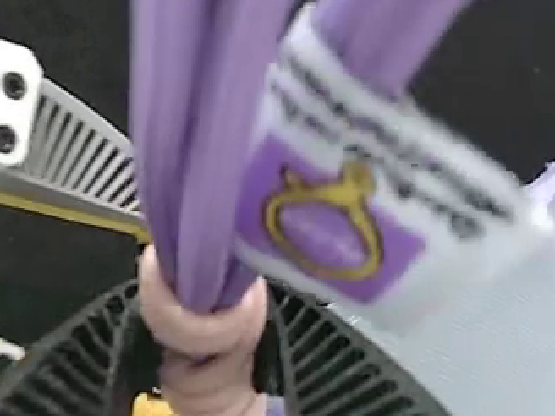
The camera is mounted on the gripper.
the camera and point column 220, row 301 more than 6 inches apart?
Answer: No
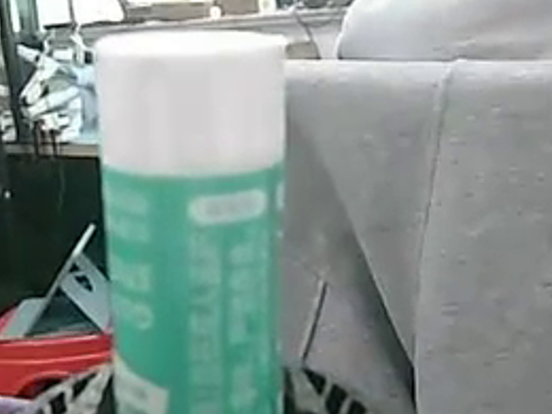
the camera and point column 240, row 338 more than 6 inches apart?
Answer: No
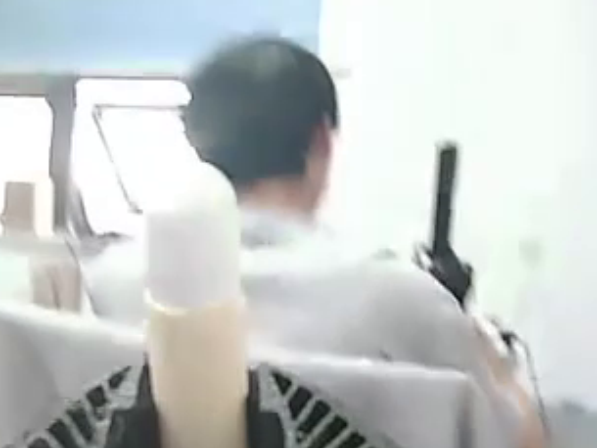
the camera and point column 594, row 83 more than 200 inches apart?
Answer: No
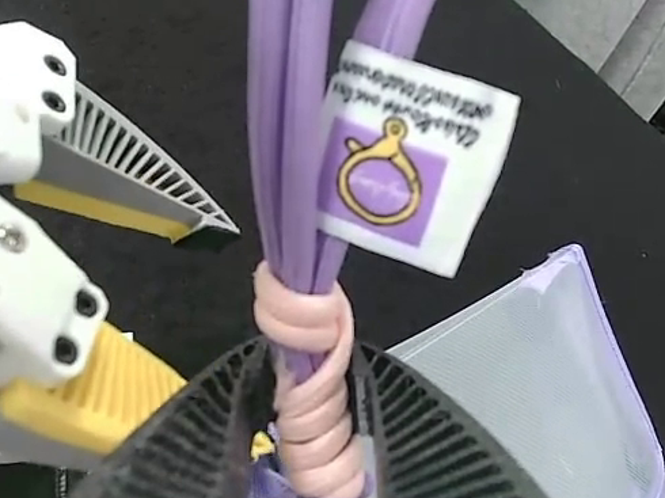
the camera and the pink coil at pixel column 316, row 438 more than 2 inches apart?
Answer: Yes
